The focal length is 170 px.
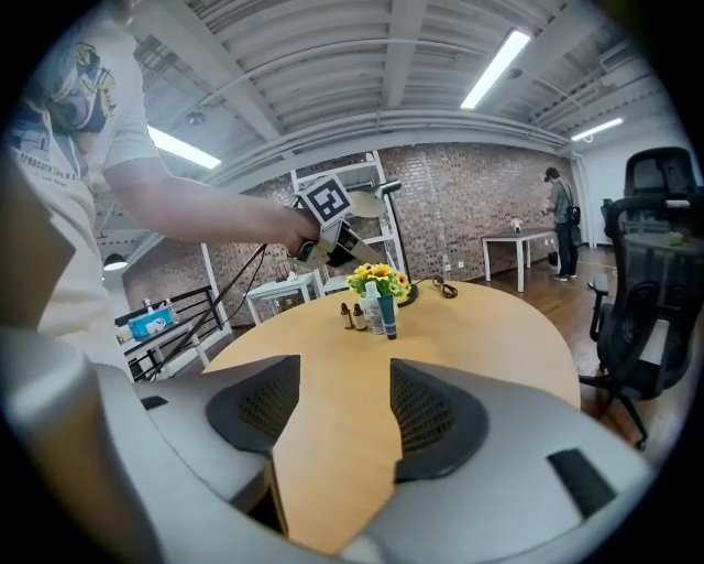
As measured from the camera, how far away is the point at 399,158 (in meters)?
2.18

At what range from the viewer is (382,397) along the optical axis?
23.8cm

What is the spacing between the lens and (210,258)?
2.65 meters

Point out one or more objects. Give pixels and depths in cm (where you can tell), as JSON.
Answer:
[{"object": "person", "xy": [561, 219]}, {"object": "white bottle", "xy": [374, 311], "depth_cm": 42.5}, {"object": "sunflowers", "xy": [381, 274], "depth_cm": 48.9}]

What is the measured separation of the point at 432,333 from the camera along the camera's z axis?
0.37 m

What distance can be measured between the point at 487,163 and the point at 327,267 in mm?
3307

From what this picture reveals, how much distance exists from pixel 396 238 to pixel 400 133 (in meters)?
1.88

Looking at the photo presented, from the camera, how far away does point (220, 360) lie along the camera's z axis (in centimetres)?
43.3

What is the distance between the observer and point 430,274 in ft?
7.97

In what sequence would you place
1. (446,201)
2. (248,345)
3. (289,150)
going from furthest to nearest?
(446,201), (289,150), (248,345)

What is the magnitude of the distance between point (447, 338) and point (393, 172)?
2599mm

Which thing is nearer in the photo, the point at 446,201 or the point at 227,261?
the point at 446,201

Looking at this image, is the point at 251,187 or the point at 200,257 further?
the point at 200,257

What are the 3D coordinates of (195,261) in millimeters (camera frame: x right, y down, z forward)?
(-3153, -292, 2694)

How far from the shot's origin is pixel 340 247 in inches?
11.63

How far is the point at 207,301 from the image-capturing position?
8.449 feet

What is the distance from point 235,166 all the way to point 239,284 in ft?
6.47

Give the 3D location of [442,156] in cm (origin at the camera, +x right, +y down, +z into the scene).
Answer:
(151.0, -190.2, 210.8)
